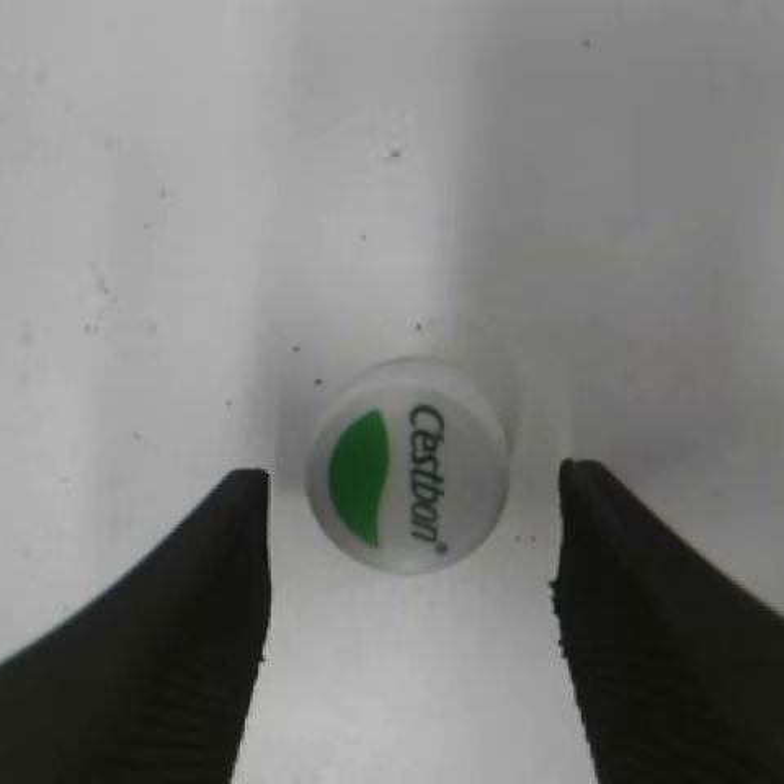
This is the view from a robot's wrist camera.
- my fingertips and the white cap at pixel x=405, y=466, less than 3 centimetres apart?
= Yes
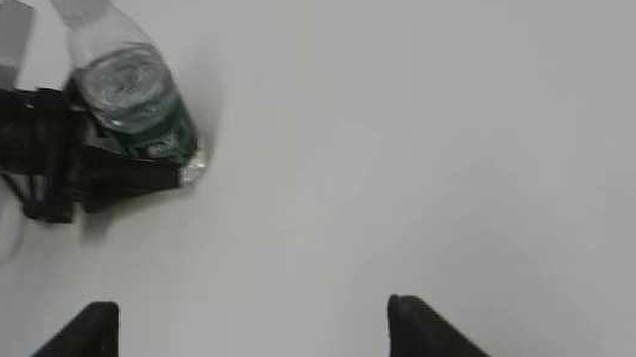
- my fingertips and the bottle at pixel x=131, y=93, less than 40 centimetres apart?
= Yes
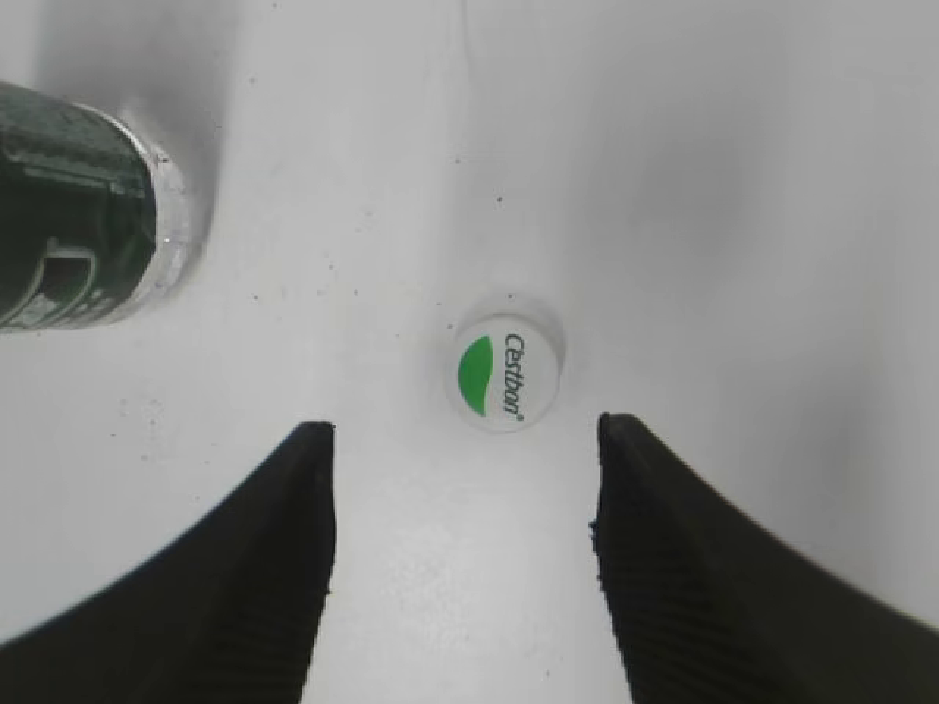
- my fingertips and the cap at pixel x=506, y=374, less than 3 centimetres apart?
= No
